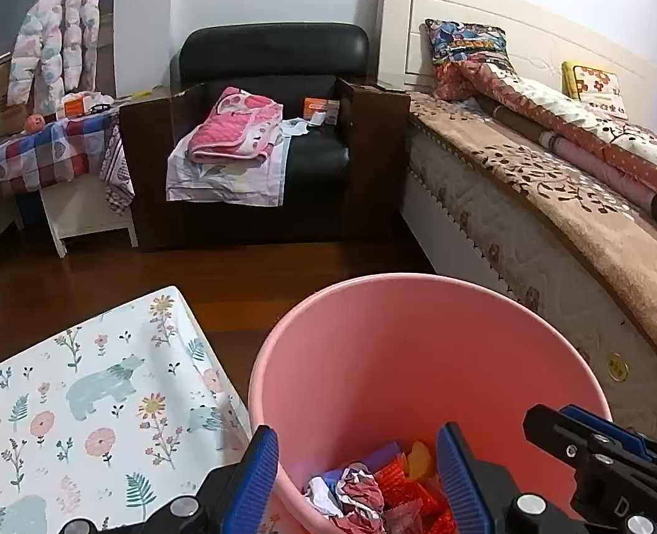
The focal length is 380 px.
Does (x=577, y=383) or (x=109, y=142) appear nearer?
(x=577, y=383)

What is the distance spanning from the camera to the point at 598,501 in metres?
0.073

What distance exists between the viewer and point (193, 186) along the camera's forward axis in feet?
3.663

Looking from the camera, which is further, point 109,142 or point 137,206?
point 137,206

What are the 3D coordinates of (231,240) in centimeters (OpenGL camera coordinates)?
(-33.3, 9.8, -129.5)

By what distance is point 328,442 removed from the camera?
0.334 m

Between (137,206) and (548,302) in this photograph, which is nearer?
(548,302)

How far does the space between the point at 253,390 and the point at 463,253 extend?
0.785 m

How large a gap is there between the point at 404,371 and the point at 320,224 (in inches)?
39.19

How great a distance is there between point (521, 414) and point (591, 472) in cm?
21.1

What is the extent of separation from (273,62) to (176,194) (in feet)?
2.387

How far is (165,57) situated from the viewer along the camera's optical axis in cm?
146.5

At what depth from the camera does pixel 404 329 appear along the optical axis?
30.4 centimetres

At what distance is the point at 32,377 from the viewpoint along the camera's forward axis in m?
0.227

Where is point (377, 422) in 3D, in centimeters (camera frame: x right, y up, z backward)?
(4.7, -15.0, -35.0)

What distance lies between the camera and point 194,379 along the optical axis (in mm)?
237

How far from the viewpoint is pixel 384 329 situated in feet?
0.987

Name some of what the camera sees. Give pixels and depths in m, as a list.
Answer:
- floral tablecloth (51, 412): 0.208 m
- crumpled wrappers (363, 493): 0.290 m
